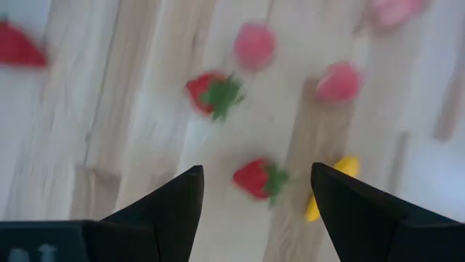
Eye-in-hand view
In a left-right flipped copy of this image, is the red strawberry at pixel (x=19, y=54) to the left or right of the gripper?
right

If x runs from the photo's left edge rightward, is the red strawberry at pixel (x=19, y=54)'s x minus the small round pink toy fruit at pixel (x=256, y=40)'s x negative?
yes

